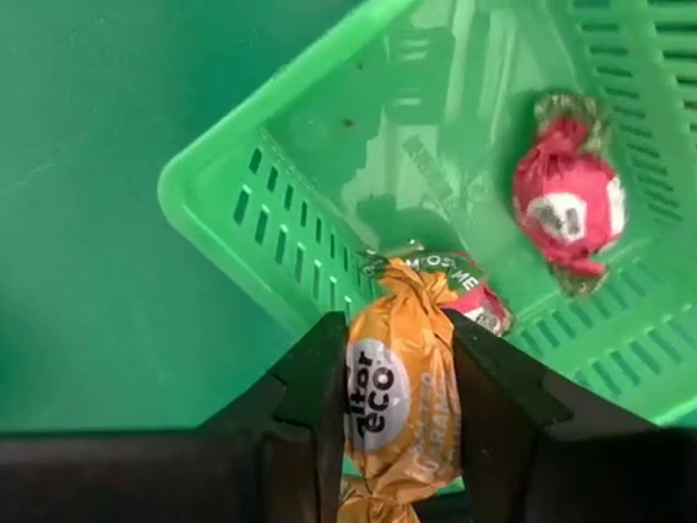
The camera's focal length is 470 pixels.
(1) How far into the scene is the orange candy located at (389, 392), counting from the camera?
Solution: 0.084 meters.
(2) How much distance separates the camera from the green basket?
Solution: 0.127 meters.
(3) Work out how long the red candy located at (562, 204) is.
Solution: 0.068 meters.
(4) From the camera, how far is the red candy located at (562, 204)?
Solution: 0.142 meters.
